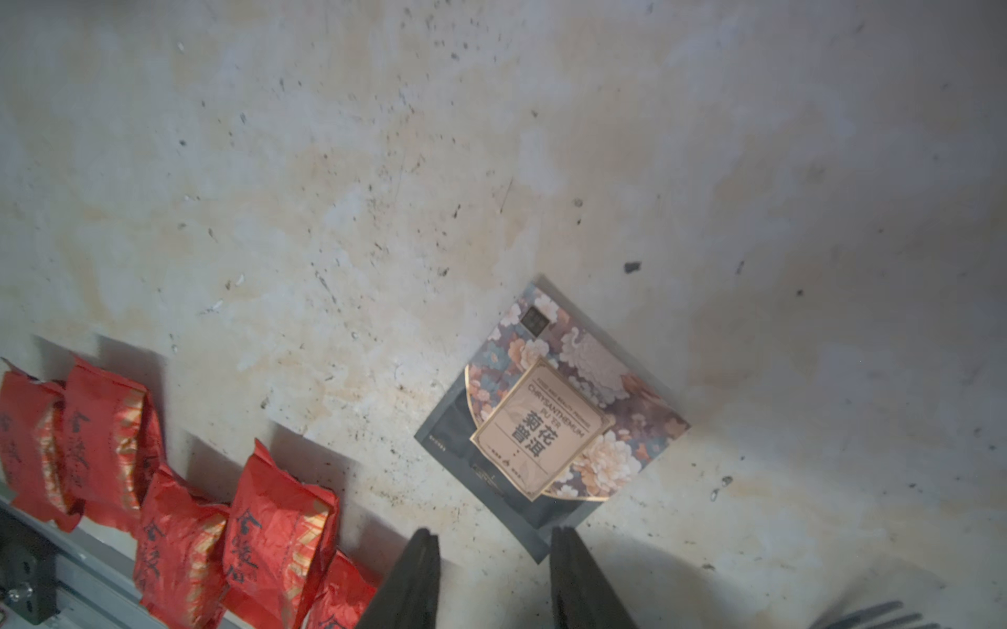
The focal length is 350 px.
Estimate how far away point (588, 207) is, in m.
0.132
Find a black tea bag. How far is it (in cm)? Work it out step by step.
Pixel: (550, 419)
Edge pixels: (471, 491), (612, 353)
Size in the image = sqrt((612 - 471)**2 + (491 - 353)**2) = 197 px
Real size ~ 8.7 cm
Distance from the camera = focal length * real size / size in the image = 350 * 8.7 / 197 = 15.5 cm
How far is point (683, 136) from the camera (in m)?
0.121
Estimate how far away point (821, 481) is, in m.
0.126
